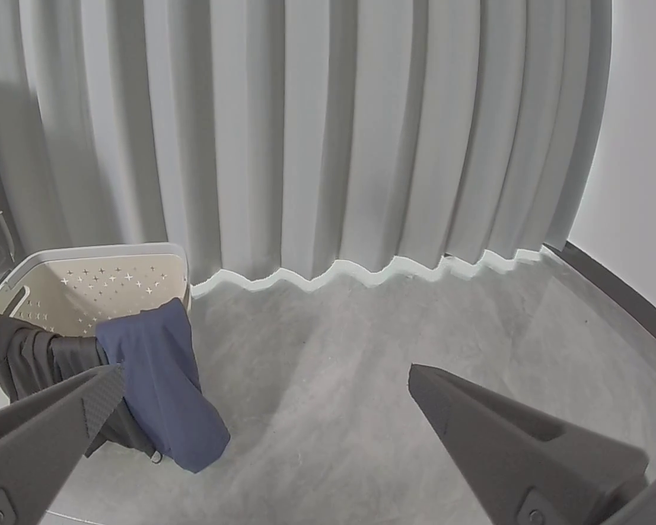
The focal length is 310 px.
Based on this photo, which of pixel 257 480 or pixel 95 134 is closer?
pixel 257 480

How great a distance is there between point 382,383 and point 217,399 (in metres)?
0.407

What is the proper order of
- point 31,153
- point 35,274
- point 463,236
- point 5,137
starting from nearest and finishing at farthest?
point 35,274 < point 5,137 < point 31,153 < point 463,236

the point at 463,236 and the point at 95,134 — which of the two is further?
the point at 463,236

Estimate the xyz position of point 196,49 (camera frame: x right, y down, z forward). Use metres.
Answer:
(-0.328, -0.558, 0.639)

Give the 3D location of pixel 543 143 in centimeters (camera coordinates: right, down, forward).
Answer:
(81.7, -39.8, 100.5)

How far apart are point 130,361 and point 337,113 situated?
78.3cm

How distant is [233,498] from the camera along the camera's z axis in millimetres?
512

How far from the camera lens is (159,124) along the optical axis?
0.719 meters

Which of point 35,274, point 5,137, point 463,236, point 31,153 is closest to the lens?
point 35,274

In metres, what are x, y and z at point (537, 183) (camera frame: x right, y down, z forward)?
(0.824, -0.274, 1.096)

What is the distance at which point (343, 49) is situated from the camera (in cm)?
72.6

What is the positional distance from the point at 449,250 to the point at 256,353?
829 millimetres

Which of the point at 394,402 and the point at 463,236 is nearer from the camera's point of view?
the point at 394,402

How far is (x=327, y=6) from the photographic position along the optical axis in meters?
0.629

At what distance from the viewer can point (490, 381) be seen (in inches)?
32.07

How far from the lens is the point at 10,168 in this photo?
60.2 cm

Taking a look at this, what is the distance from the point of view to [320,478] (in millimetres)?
576

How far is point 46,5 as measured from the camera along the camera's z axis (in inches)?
16.47

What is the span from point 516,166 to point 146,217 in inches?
51.63

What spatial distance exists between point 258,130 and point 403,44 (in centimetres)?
47.9

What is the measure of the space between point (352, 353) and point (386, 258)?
0.403 meters

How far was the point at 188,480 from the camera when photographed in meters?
0.518
